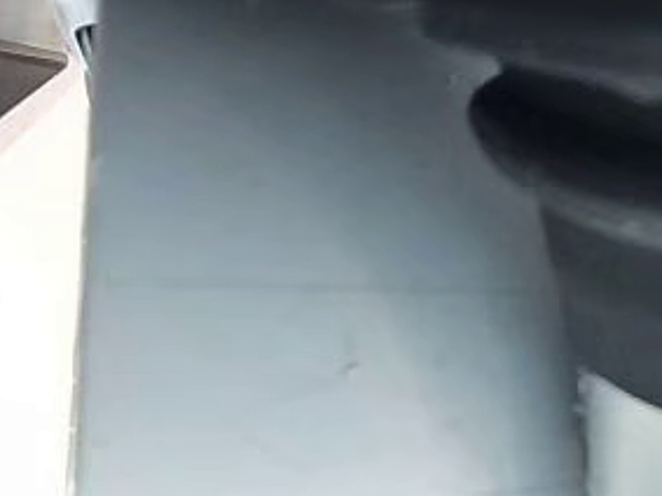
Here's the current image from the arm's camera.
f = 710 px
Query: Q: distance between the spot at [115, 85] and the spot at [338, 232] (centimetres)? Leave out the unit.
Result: 2.8
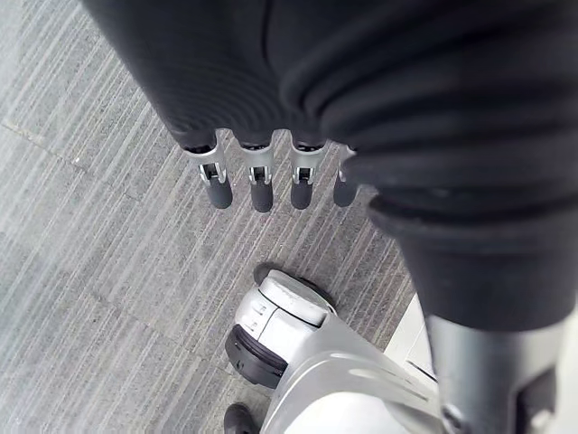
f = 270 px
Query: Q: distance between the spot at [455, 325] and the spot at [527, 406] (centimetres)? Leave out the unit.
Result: 4.3
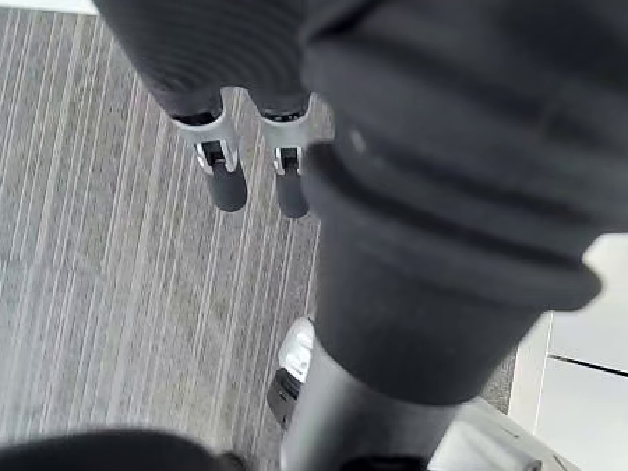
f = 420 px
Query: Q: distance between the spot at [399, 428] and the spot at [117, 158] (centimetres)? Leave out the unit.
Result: 72.8
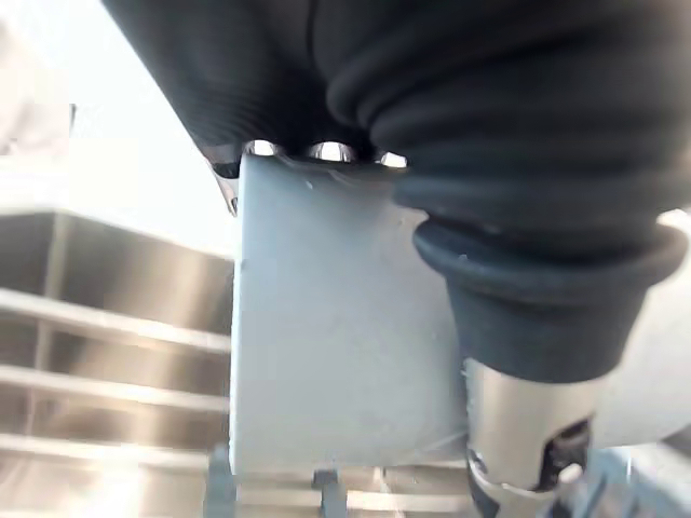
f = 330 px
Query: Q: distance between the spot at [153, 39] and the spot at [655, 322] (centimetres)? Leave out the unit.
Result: 12.7
